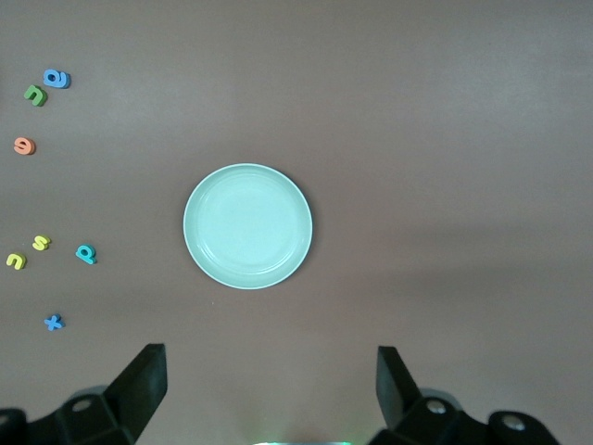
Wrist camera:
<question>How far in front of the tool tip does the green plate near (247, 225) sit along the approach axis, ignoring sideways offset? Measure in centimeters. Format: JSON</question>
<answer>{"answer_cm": 41.5}</answer>
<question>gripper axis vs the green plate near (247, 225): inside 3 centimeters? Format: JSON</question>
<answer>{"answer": false}</answer>
